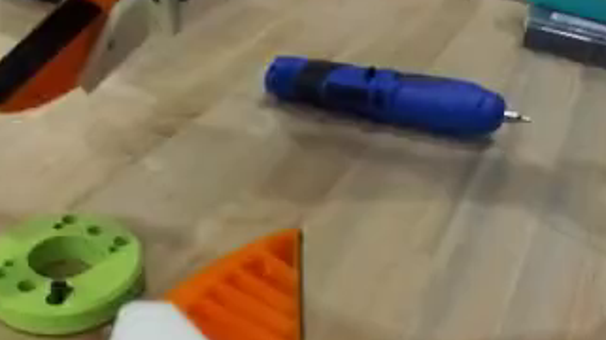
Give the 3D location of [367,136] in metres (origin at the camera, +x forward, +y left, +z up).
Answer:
(0.583, -0.054, 0.027)

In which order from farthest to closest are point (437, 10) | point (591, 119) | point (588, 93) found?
point (437, 10), point (588, 93), point (591, 119)

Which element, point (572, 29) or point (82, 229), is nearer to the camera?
point (82, 229)

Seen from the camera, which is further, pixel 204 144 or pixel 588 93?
pixel 588 93

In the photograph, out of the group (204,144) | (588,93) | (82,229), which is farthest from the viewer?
(588,93)

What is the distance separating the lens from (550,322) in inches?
16.40

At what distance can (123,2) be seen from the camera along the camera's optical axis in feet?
1.153

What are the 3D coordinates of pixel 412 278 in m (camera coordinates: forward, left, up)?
(0.436, -0.070, -0.070)

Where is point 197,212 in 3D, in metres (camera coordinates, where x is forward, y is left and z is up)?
(0.470, 0.072, -0.029)

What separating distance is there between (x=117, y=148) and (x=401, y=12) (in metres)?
0.450

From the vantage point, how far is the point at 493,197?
1.735 ft

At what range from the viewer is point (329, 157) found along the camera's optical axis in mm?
550

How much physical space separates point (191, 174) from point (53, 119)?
0.429 ft

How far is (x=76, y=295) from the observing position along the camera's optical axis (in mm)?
362

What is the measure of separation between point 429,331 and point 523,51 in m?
0.479

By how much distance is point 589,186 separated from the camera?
559mm

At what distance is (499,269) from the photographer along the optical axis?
45.6cm

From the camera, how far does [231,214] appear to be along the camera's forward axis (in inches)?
18.61

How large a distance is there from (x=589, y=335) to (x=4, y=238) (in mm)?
352

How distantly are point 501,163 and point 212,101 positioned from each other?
0.826 ft

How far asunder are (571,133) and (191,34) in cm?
38.4

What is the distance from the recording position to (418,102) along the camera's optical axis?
22.64 inches
